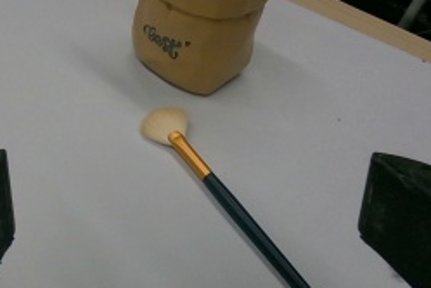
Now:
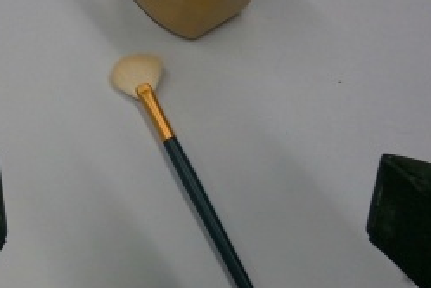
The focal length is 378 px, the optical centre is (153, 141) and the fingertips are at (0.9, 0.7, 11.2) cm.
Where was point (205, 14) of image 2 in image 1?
[218, 71]
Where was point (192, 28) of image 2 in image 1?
[208, 84]
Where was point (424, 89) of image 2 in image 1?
[409, 120]
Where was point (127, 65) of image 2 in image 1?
[156, 116]
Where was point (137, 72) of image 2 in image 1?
[167, 122]
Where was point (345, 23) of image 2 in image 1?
[328, 75]
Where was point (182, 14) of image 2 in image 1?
[198, 73]
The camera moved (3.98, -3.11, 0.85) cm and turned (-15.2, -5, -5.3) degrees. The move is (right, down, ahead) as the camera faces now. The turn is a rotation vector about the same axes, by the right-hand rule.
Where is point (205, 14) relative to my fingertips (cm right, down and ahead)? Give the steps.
Same point in image 1: (218, 71)
Lens distortion: small
With the camera's turn undone = (218, 71) rotated by (15.2, 5, 5.3) degrees = (272, -35)
Disparity in x = 272 - 205 = 67 px
Pixels from centre = 272 - 153 = 119 px
Depth = (focal length * move right - pixels from centre * move ahead) / disparity = (378 * 3.98 - 119 * 0.85) / 67 = (1504.44 - 101.15) / 67 = 1403.29 / 67 = 20.9 cm
Right of the camera = (x - centre x) * depth / focal length = (205 - 153) * 20.9 / 378 = 2.9 cm
Down from the camera = (y - centre y) * depth / focal length = (14 - 141) * 20.9 / 378 = -7.0 cm
From the fingertips = (right, down, depth) - fingertips = (2.9, -7.0, 20.9) - (0.9, 0.7, 11.2) = (2.0, -7.7, 9.7) cm
Between the fingers? no
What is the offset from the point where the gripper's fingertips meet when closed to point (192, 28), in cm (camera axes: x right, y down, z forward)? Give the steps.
Same point in image 1: (208, 84)
Lens distortion: small
With the camera's turn undone = (208, 84) rotated by (15.2, 5, 5.3) degrees = (259, -20)
Disparity in x = 259 - 192 = 67 px
Pixels from centre = 259 - 153 = 106 px
Depth = (focal length * move right - pixels from centre * move ahead) / disparity = (378 * 3.98 - 106 * 0.85) / 67 = (1504.44 - 90.1) / 67 = 1414.34 / 67 = 21.1 cm
Right of the camera = (x - centre x) * depth / focal length = (192 - 153) * 21.1 / 378 = 2.2 cm
Down from the camera = (y - centre y) * depth / focal length = (28 - 141) * 21.1 / 378 = -6.3 cm
From the fingertips = (right, down, depth) - fingertips = (2.2, -6.3, 21.1) - (0.9, 0.7, 11.2) = (1.3, -7.0, 9.9) cm
Between the fingers? no
